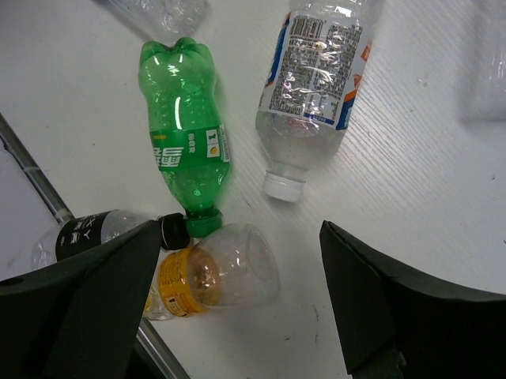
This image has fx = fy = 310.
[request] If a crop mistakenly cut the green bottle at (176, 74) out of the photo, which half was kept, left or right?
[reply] Right.
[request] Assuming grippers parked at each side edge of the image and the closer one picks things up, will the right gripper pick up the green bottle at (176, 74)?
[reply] No.
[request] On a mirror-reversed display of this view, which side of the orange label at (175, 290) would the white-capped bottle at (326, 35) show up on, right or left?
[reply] Left.
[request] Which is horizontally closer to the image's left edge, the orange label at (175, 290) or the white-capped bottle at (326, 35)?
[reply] The orange label.
